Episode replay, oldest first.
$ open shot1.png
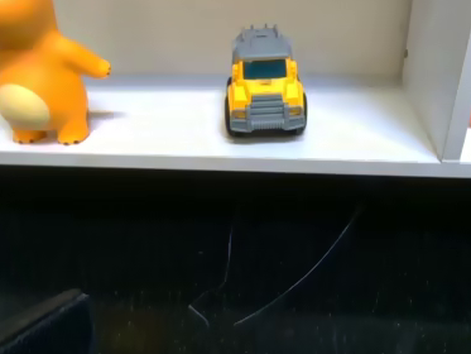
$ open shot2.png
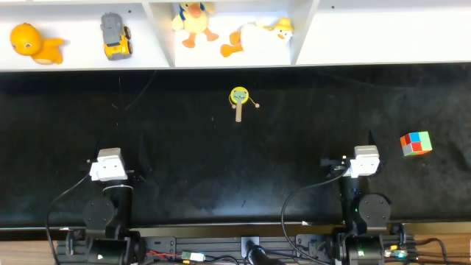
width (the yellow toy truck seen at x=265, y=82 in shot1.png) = 54 millimeters
